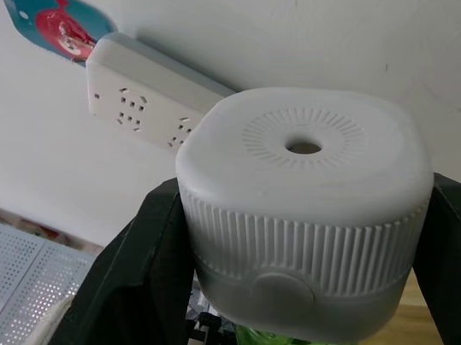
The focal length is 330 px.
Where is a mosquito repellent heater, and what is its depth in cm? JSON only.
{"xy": [306, 184], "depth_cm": 6.7}
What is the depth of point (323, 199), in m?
0.063
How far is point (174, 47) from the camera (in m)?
0.208
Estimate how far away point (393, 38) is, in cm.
16.1
